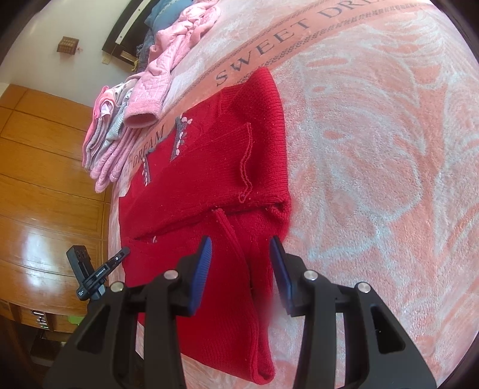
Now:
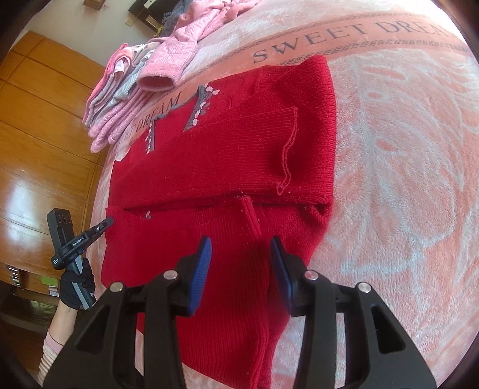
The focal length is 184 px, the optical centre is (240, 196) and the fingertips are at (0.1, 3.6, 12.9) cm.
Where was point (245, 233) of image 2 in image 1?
[224, 239]
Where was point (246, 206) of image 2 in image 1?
[219, 217]
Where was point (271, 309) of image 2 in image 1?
[256, 301]
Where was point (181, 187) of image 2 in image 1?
[173, 210]
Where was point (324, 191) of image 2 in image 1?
[277, 191]
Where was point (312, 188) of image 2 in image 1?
[266, 191]
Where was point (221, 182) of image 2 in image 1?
[201, 201]
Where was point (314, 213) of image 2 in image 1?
[274, 212]
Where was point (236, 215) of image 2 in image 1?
[215, 225]
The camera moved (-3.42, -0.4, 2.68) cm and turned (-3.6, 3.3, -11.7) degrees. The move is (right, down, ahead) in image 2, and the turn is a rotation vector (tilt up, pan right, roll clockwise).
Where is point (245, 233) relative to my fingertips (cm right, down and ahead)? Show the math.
Match in image 1: (224, 239)
Lens distortion: small
Without the rotation = (224, 239) rotated by (3.6, -3.3, 11.7) degrees = (206, 222)
Parallax in x = 206 − 245 = -39 px
Pixels from centre = 206 − 240 = -34 px
Depth = (focal length × move right − pixels from centre × move ahead) ÷ parallax = (184 × (-3.42) − (-34) × 2.68) ÷ (-39) = (-629.28 − (-91.12)) ÷ (-39) = -538.16 ÷ (-39) = 13.8 cm
Right of the camera = (x − centre x) × depth ÷ focal length = (245 − 240) × 13.8 ÷ 184 = 0.4 cm
Down from the camera = (y − centre y) × depth ÷ focal length = (233 − 196) × 13.8 ÷ 184 = 2.8 cm
Offset = (right, down, depth) − fingertips = (0.4, 2.8, 13.8) − (0.1, 3.6, 12.9) = (0.3, -0.8, 0.9) cm
Is that point where the fingertips would close? maybe
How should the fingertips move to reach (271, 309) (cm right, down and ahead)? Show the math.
Match in image 1: (256, 301)
Lens distortion: too large to triangulate
Estimated depth ≈ 11.4 cm
Right of the camera ≈ 2.2 cm
Down from the camera ≈ 8.2 cm
Offset = (right, down, depth) − fingertips = (2.2, 8.2, 11.4) − (0.1, 3.6, 12.9) = (2.1, 4.6, -1.5) cm
Is that point where the fingertips would close? no
